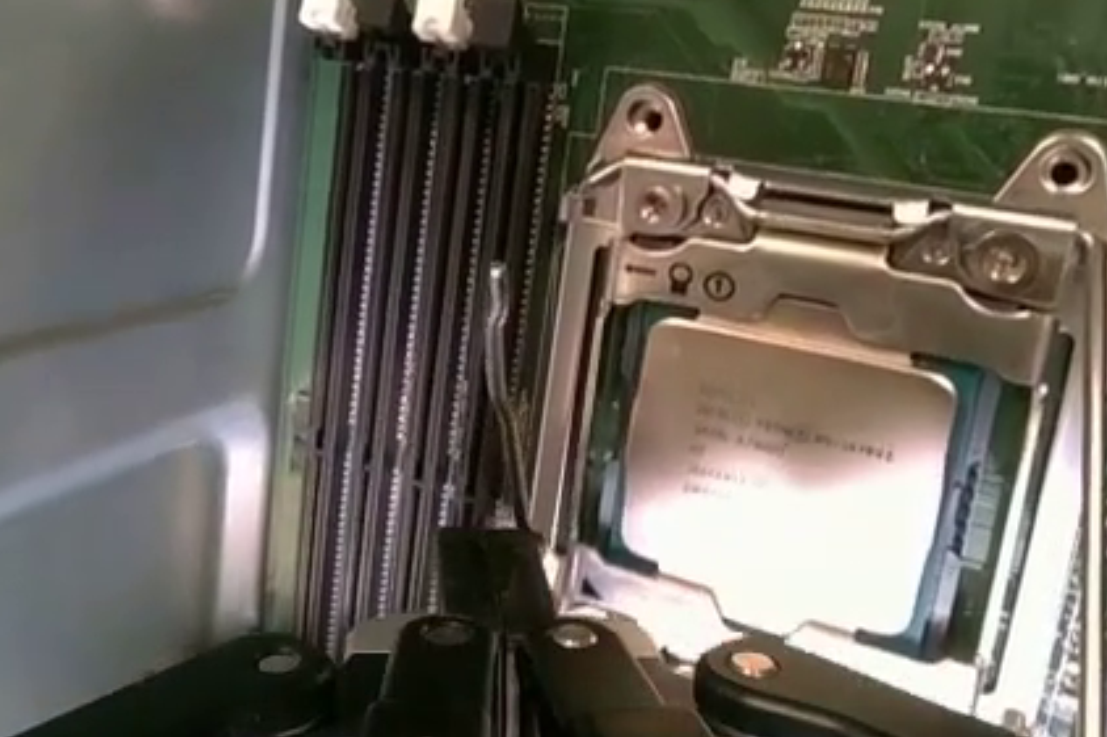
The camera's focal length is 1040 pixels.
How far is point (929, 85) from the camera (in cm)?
13.9
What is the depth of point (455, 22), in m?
0.153
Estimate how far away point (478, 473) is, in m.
0.177
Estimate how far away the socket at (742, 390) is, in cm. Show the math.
Physical size ≈ 7.6 cm
Opposite edges: (545, 367), (1103, 433)
Size in the image = √((1103 − 545)² + (433 − 367)²) = 562 px
Distance = focal length × physical size / size in the image = 1040 × 7.6 / 562 = 14.1 cm
